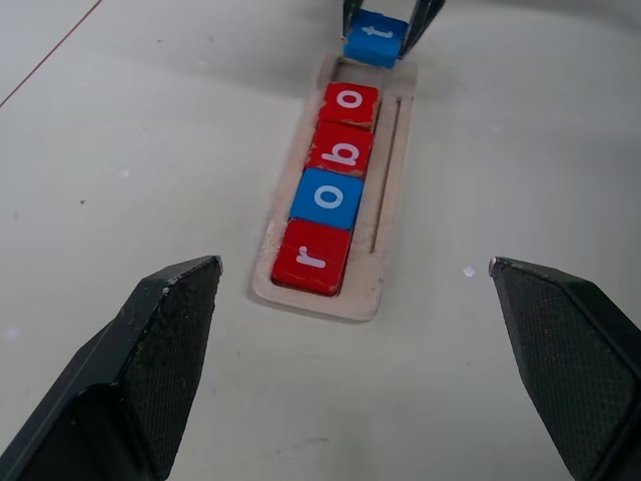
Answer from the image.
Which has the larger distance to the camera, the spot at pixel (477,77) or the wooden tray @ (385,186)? the spot at pixel (477,77)
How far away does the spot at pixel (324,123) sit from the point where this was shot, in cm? 21.8 centimeters
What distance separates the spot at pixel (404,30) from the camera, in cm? 22.0 centimeters
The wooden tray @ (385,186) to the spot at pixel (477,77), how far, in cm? 10.6 centimeters
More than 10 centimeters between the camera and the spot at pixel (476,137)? yes
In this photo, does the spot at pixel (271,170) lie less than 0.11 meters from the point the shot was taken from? no
